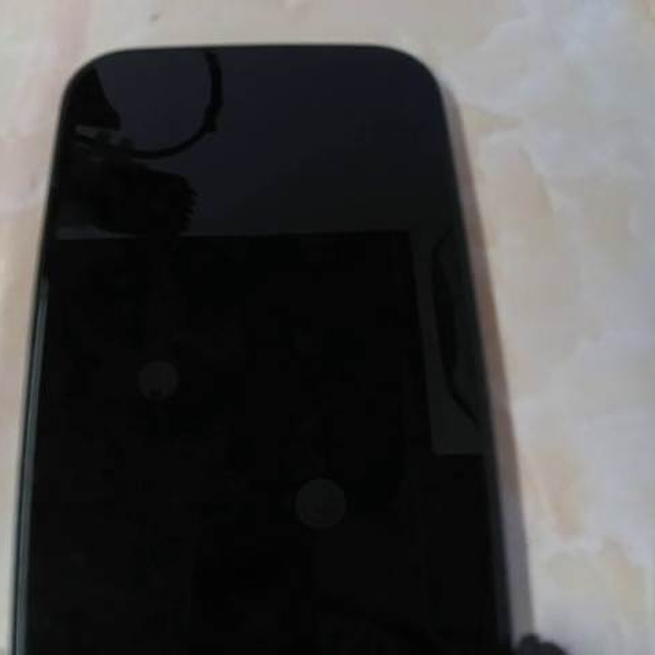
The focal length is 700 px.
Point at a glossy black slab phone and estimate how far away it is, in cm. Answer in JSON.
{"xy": [257, 411], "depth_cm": 10.3}
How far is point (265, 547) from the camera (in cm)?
9.6
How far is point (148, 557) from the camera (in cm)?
9.6
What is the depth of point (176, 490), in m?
0.10
